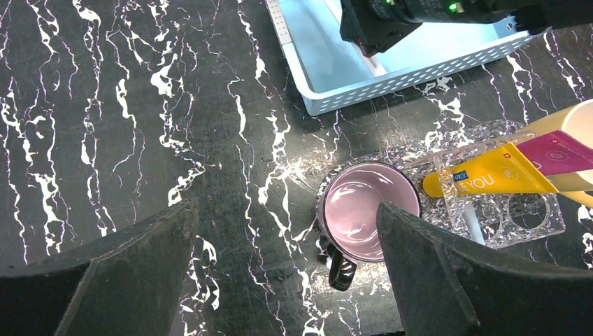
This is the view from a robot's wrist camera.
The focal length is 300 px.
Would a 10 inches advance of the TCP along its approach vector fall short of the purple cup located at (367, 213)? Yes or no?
no
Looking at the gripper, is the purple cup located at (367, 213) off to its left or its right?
right
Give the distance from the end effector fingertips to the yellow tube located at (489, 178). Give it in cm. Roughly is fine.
roughly 19 centimetres
